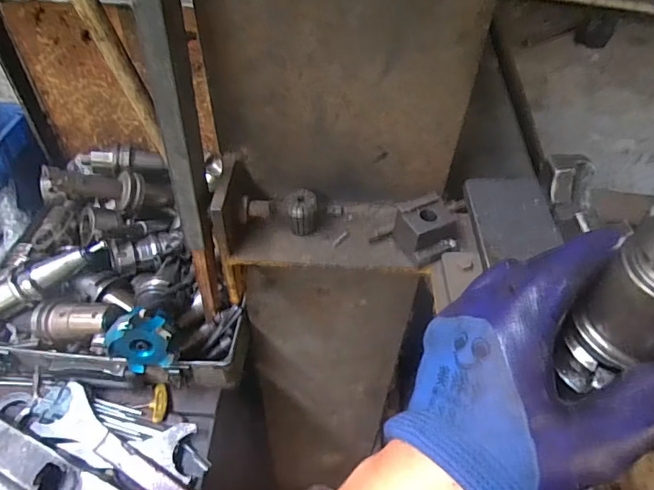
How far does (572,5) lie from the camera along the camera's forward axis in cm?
65.2

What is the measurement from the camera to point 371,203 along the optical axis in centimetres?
48.8

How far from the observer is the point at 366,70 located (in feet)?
1.25

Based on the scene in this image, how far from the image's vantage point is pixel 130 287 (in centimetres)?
67.5

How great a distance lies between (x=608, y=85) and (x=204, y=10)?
1.968ft

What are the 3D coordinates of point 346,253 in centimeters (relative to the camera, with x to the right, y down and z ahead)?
(1.8, 0.8, 45.6)

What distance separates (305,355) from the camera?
73.1cm

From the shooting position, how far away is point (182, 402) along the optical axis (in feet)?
2.08

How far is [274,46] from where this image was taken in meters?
0.37

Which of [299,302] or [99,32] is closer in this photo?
[99,32]

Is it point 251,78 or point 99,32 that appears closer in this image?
point 99,32

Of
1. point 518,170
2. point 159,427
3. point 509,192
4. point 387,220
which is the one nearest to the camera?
point 509,192

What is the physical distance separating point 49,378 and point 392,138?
1.799ft

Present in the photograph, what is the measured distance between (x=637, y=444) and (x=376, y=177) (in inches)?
12.22

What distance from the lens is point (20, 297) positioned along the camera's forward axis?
2.023 ft

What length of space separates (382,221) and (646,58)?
0.47m

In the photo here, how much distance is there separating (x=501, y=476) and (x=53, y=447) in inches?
22.78

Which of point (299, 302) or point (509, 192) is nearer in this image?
point (509, 192)

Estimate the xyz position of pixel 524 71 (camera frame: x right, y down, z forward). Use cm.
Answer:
(27.7, -24.3, 66.1)

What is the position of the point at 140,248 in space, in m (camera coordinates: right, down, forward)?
(-0.275, 0.005, 0.696)

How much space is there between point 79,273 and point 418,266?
477 mm

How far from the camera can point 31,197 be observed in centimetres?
76.2

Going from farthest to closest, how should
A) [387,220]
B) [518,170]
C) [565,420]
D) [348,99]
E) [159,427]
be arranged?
[518,170] > [159,427] > [387,220] > [348,99] > [565,420]
